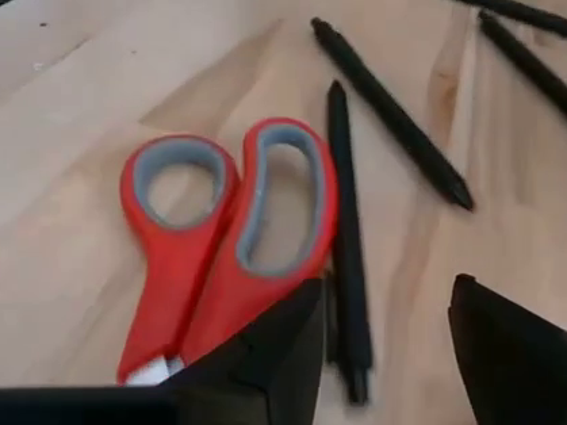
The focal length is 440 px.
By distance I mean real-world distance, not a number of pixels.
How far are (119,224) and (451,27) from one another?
0.230 meters

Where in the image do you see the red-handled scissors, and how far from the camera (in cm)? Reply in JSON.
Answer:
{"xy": [228, 233], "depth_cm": 14.0}

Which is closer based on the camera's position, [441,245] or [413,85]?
[441,245]

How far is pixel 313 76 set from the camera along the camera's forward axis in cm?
21.9

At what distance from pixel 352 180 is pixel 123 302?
8.8 cm

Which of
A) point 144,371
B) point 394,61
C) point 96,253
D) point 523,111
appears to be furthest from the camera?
point 394,61

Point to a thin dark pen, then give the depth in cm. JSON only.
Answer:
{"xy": [345, 219], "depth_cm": 15.2}

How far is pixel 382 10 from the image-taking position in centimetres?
27.4

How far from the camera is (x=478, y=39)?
0.258 m

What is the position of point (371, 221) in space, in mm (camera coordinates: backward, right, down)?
(-159, 33, 3)

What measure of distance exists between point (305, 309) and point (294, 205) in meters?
0.079

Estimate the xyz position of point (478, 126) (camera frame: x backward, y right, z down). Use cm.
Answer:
(-20.1, 9.4, -4.2)

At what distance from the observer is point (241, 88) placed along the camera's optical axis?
8.18 inches

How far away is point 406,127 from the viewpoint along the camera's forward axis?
0.188 m

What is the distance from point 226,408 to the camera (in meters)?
0.044

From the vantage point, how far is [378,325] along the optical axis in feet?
0.433

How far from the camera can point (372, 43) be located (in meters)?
0.244

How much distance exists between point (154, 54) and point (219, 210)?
0.113 m

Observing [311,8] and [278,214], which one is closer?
[278,214]
